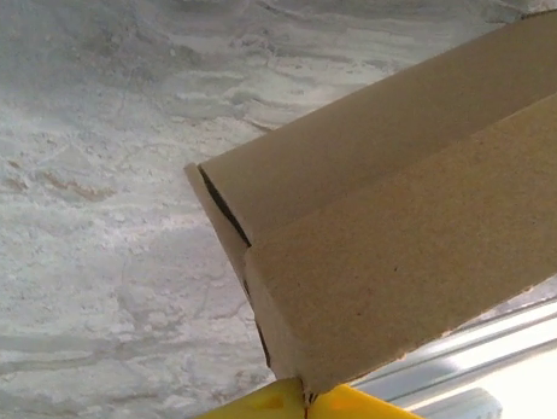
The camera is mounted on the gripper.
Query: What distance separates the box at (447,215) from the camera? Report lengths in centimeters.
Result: 9.8 centimeters
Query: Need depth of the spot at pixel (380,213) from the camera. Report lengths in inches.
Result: 4.0 inches
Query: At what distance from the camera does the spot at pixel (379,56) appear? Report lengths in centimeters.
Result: 24.6 centimeters
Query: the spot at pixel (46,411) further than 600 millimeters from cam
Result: No
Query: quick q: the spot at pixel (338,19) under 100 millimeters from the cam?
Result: No
